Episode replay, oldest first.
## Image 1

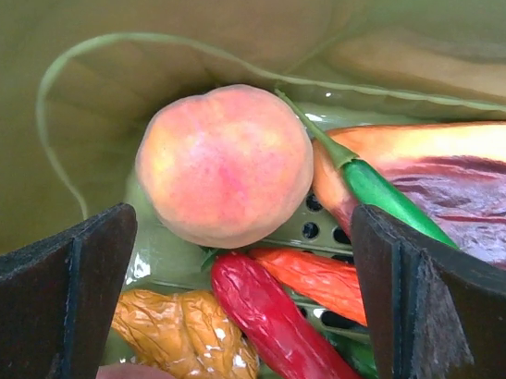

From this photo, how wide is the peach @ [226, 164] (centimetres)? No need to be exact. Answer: 7 cm.
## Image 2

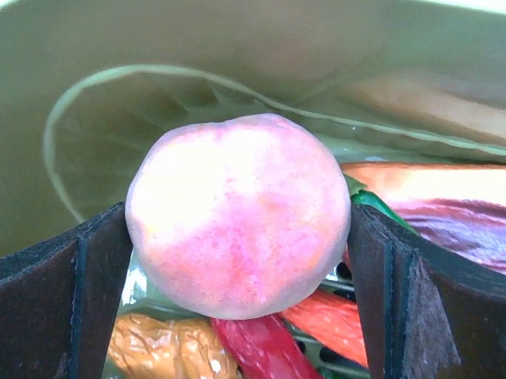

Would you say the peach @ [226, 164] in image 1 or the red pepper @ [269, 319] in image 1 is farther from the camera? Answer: The red pepper.
